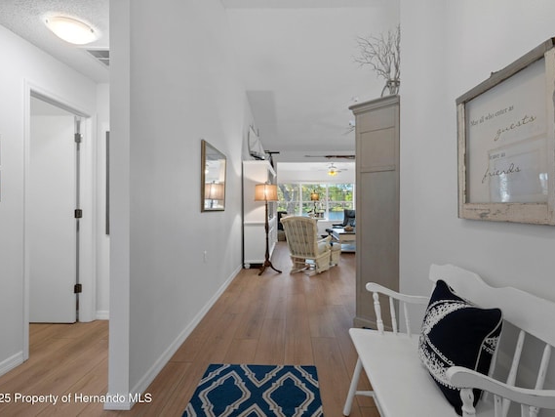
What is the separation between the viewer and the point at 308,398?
1.71 m

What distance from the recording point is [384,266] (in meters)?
2.48

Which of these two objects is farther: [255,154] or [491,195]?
[255,154]

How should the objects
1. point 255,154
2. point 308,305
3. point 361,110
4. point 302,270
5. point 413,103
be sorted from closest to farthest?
point 413,103
point 361,110
point 308,305
point 302,270
point 255,154

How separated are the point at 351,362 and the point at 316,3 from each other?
3.96 m

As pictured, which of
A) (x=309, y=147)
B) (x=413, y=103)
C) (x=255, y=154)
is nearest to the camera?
(x=413, y=103)

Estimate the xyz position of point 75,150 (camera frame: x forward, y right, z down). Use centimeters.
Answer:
(290, -192, -55)

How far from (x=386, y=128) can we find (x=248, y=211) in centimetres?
351

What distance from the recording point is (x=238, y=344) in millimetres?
2404

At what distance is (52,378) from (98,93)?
8.16 feet

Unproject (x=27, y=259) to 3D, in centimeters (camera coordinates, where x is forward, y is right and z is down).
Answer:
(224, -183, 37)

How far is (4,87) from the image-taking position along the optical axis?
208 centimetres

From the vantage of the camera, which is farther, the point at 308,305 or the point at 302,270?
the point at 302,270

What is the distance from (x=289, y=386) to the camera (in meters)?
1.83

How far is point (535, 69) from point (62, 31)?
2.60 m

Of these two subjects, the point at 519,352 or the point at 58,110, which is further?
the point at 58,110

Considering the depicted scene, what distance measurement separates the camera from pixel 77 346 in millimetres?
2457

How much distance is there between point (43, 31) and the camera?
7.08 feet

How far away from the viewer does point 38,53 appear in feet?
7.72

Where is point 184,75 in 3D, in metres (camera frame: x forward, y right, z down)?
(2.54, -0.78, -1.12)

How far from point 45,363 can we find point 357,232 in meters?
2.60

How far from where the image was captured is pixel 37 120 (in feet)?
9.43

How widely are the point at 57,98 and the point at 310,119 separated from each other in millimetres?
5477
